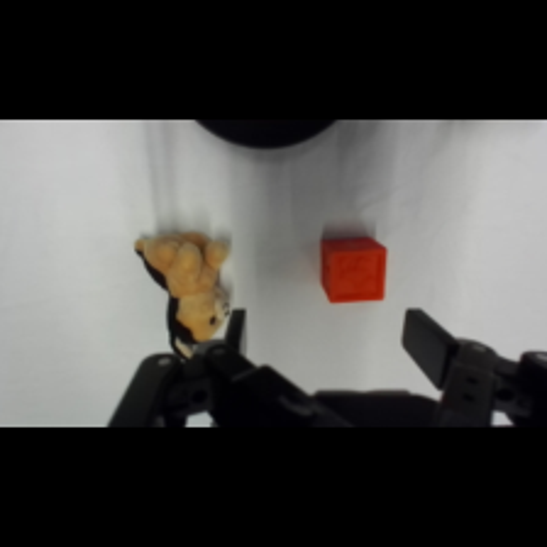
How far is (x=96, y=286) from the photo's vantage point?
35.3cm

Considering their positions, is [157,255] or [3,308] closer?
[157,255]

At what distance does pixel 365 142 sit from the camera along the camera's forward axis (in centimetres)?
30.1

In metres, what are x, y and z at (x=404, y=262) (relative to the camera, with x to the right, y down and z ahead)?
(0.149, -0.017, 0.340)

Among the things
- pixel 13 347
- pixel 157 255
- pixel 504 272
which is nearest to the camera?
pixel 157 255

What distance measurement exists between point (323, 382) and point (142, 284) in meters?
0.26

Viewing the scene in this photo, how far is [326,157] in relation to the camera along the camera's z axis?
0.31 metres

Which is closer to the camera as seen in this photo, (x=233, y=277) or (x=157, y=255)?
(x=157, y=255)

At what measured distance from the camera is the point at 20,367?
1.275 ft

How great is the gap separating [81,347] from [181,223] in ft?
0.71

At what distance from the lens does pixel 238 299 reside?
1.172 ft

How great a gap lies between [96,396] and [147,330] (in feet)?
0.43

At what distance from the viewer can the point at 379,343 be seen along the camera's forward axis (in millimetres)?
374

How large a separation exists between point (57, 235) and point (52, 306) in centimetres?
9.1

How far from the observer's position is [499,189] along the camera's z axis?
1.030ft

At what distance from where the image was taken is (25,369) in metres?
0.39

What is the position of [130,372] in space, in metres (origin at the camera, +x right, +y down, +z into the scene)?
(-0.191, 0.127, 0.391)

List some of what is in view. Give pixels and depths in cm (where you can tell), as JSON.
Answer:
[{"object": "plush toy", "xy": [186, 284], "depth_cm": 29.1}, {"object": "red cube", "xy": [355, 267], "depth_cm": 29.2}, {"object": "black bowl", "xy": [264, 130]}]
